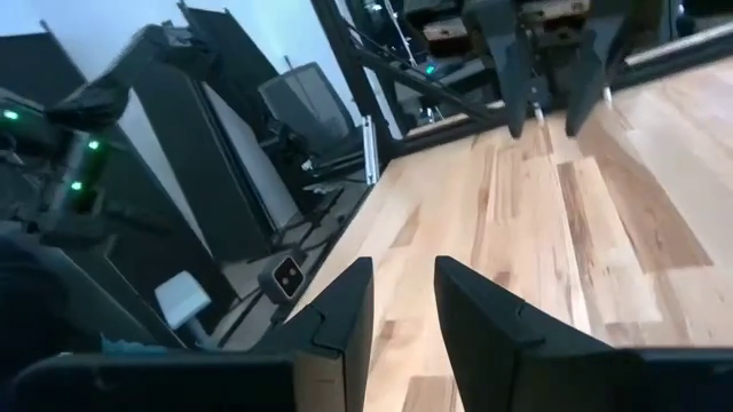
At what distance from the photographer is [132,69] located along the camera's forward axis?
0.561m

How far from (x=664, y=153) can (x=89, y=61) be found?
2903 mm

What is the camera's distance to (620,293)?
0.938 feet

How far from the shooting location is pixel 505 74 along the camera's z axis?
21.1 centimetres

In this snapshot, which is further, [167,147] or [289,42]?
[289,42]

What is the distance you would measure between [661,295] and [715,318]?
0.106 feet

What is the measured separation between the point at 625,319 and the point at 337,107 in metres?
2.739

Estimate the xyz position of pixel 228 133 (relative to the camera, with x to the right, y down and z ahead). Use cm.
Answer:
(-114.9, -62.0, 298.5)

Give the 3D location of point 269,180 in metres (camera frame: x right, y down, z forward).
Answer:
(-0.894, -0.267, 3.269)

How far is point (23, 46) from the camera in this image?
163.8 centimetres

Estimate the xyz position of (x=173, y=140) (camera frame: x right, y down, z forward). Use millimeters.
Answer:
(-1552, -552, 2909)

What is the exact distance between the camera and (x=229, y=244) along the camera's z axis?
3.201m

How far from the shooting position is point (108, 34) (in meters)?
2.383

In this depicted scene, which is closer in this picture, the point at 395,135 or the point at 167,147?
the point at 395,135

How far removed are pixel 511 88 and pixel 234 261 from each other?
10.972 ft

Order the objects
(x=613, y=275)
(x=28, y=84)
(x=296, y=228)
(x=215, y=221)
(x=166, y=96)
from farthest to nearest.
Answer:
(x=296, y=228)
(x=215, y=221)
(x=166, y=96)
(x=28, y=84)
(x=613, y=275)

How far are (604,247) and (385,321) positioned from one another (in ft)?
0.699

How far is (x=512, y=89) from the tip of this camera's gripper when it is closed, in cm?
14.7

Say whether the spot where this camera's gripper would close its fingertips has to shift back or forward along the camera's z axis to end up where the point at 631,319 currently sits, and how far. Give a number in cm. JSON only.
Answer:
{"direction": "forward", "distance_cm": 15.4}

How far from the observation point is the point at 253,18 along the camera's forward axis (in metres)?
3.197

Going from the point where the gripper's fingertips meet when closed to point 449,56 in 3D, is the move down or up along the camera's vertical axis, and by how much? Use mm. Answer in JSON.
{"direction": "up", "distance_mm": 134}

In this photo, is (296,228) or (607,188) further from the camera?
(296,228)

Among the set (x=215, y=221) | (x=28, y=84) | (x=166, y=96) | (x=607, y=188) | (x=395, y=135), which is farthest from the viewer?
(x=215, y=221)

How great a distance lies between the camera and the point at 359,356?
0.245 ft

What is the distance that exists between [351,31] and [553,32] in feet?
1.874

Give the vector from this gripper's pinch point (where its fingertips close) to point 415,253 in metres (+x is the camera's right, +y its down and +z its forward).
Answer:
(0.041, 0.033, 0.345)

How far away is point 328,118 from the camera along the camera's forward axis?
9.247ft
